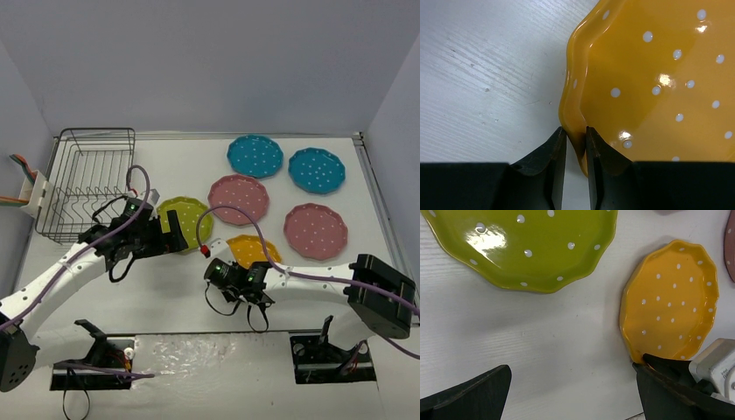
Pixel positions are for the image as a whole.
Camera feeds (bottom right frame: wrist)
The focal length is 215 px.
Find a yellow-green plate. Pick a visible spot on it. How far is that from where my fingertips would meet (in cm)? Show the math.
Where the fingertips would meet: pixel (573, 369), depth ≈ 14.9 cm
Yellow-green plate: pixel (518, 243), depth ≈ 21.0 cm
Forward = object depth - fingertip depth = 21.0 - 14.9 = 6.1 cm
Right of the fingertips ≈ -5.7 cm
Down from the fingertips ≈ -11.8 cm
Distance = √(forward² + right² + down²) = √(6.1² + (-5.7)² + (-11.8)²) = 14.5 cm
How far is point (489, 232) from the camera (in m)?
0.197
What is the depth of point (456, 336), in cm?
21.6
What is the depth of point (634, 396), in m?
0.359
